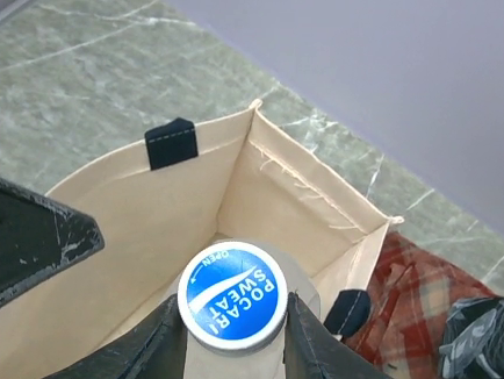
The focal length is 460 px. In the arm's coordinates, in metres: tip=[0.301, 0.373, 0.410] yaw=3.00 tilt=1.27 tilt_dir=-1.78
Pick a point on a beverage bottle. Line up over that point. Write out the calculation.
Beverage bottle: at (232, 297)
Spot straight below the gripper: (235, 305)
Error right in the image ≈ -0.004 m
Error up in the image ≈ -0.005 m
Image right, in the arm's axes = (cos(yaw), sin(yaw)) = (cos(3.00), sin(3.00)) = (-0.990, 0.141)
Image up, in the arm's axes = (-sin(yaw), cos(yaw)) = (-0.141, -0.990)
Move = error right × image right + error up × image up = -0.004 × (-0.990, 0.141) + (-0.005) × (-0.141, -0.990) = (0.005, 0.004) m
New position = tip + move = (0.301, 0.373) + (0.005, 0.004) = (0.306, 0.377) m
Distance to move = √(0.005² + 0.004²) = 0.006 m
Lined up before moving (within 0.02 m)? 0.006 < 0.02, so yes
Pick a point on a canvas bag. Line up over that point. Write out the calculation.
Canvas bag: at (121, 234)
Spot straight below the gripper: (235, 305)
Error right in the image ≈ -0.062 m
Error up in the image ≈ 0.118 m
Image right, in the arm's axes = (cos(yaw), sin(yaw)) = (cos(3.00), sin(3.00)) = (-0.990, 0.141)
Image up, in the arm's axes = (-sin(yaw), cos(yaw)) = (-0.141, -0.990)
Move = error right × image right + error up × image up = -0.062 × (-0.990, 0.141) + 0.118 × (-0.141, -0.990) = (0.045, -0.126) m
New position = tip + move = (0.301, 0.373) + (0.045, -0.126) = (0.346, 0.247) m
Distance to move = √(0.045² + (-0.126)²) = 0.134 m
Lined up before moving (within 0.02 m)? 0.134 ≥ 0.02, so no
